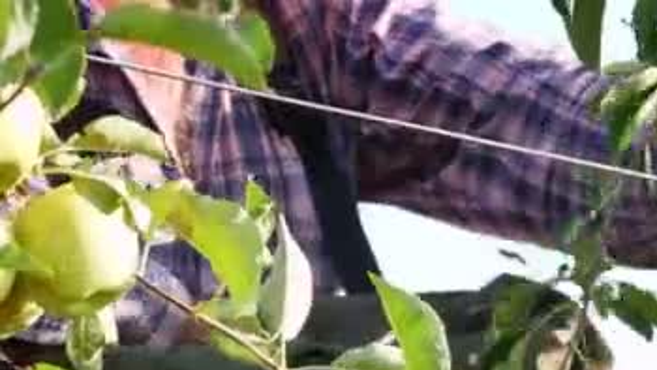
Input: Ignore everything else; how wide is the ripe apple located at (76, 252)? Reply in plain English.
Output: Side to side, the width of the ripe apple located at (76, 252) is about 7.2 cm.
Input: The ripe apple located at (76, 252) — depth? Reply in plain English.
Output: The distance between the lens and the ripe apple located at (76, 252) is 199.2 cm.
